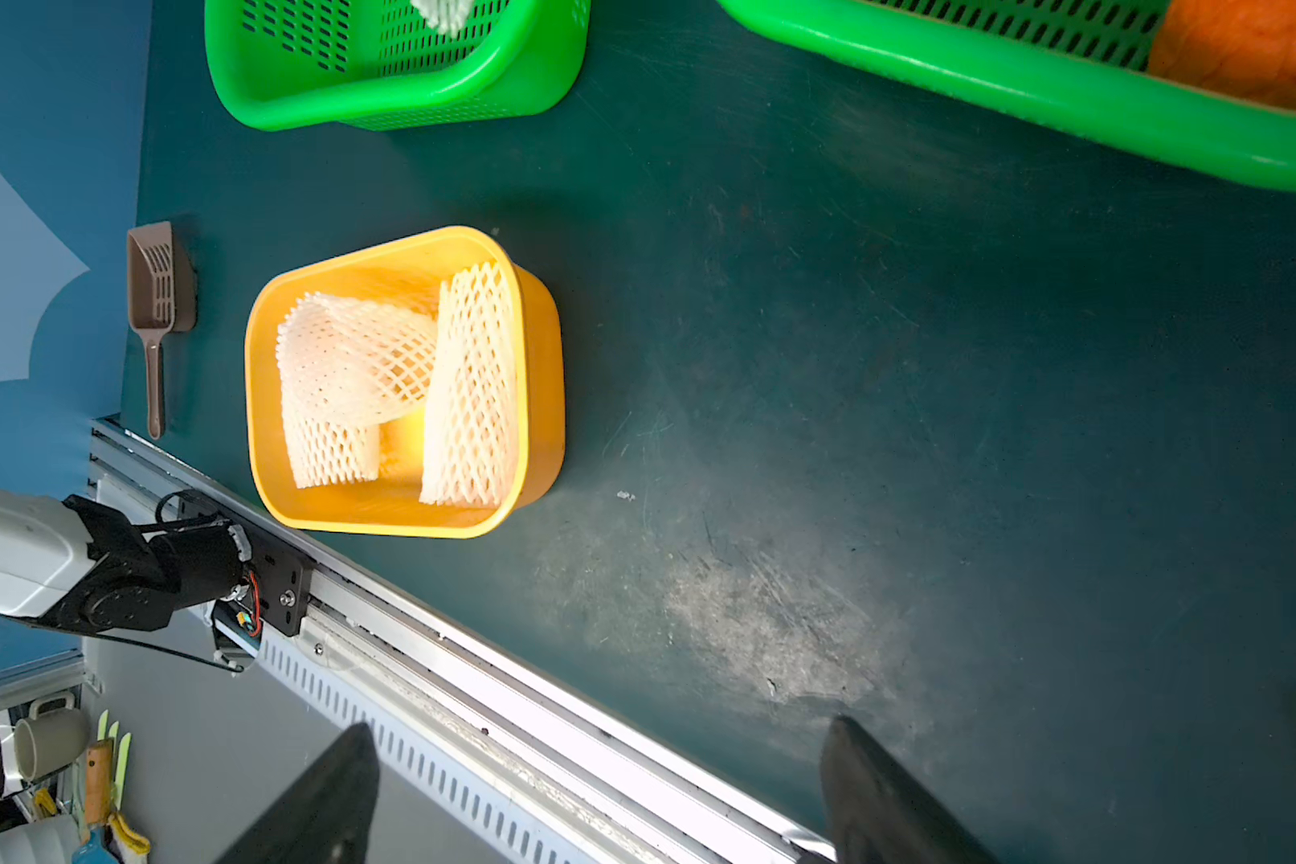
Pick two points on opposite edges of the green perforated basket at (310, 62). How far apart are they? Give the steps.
Physical span ~ 23.7 cm
Opposite edges: (209, 65), (580, 65)
Apparent span = 580 - 209 = 371 px
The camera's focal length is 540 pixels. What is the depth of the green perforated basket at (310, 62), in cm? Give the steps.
Depth = focal length * physical span / apparent span = 540 * 23.7 / 371 = 34.5 cm
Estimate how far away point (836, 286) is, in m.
0.28
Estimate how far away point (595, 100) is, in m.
0.33
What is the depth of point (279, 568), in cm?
48.6
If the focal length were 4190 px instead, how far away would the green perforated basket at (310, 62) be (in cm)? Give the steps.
Depth = focal length * physical span / apparent span = 4190 * 23.7 / 371 = 267.7 cm
